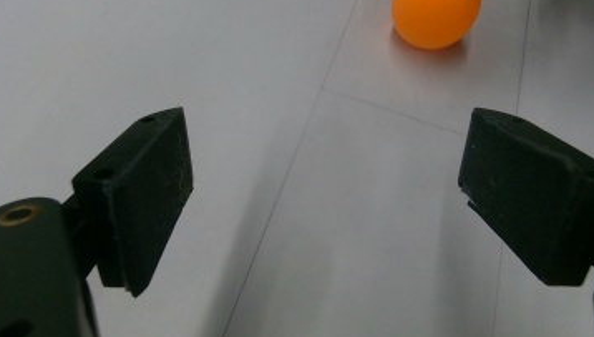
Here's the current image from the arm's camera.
(1) Does the point at (375, 268) or the point at (60, 224) sit farther from the camera?
1. the point at (60, 224)
2. the point at (375, 268)
Solution: 2
(2) how far away is the ball at pixel (435, 2) from the camera in this shot
1. 4 inches
2. 3 inches
3. 6 inches
4. 9 inches
Solution: 3
(3) how far apart the point at (60, 224) and the ball at pixel (435, 2)
1. 6 inches
2. 4 inches
Solution: 1
(4) Along the viewing direction, how far away is the point at (490, 105)?
1. 7 inches
2. 12 inches
3. 20 inches
Solution: 1
(5) Could you figure out which of the point at (299, 219) and the point at (390, 103) is farther away?
1. the point at (299, 219)
2. the point at (390, 103)
Solution: 2
